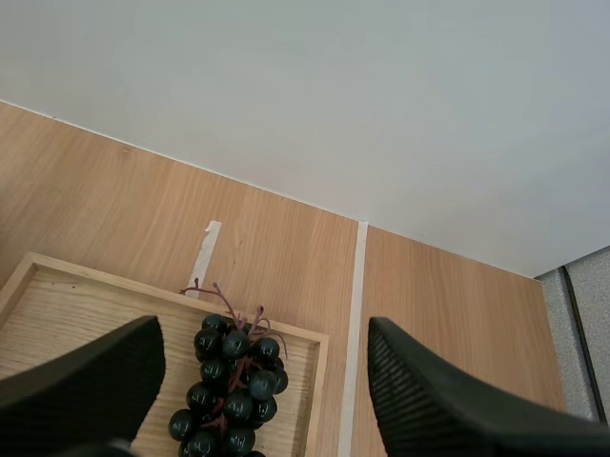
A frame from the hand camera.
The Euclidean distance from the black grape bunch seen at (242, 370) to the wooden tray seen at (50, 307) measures 16 cm.
